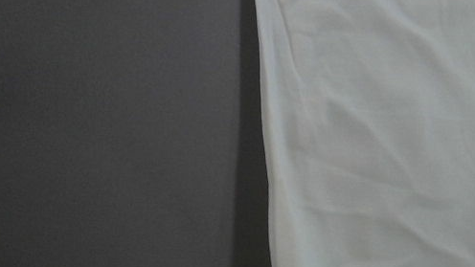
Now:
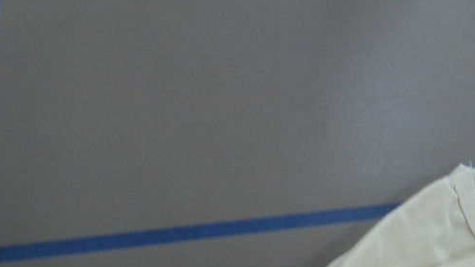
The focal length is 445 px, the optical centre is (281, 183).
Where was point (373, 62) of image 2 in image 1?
out of view
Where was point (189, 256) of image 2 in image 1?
out of view
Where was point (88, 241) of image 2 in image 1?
out of view
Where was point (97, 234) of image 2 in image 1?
out of view
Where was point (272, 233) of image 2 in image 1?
out of view
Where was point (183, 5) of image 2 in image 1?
out of view
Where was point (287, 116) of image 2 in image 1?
out of view
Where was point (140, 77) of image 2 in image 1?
out of view
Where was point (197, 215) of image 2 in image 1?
out of view
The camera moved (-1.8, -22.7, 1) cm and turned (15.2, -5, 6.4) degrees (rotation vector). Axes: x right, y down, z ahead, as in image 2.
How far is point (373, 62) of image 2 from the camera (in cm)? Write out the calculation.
Match in image 1: out of view, so can't triangulate
Depth by eye ≈ 34.4 cm
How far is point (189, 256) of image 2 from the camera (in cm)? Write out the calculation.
Match in image 1: out of view, so can't triangulate
Depth by eye ≈ 27.0 cm
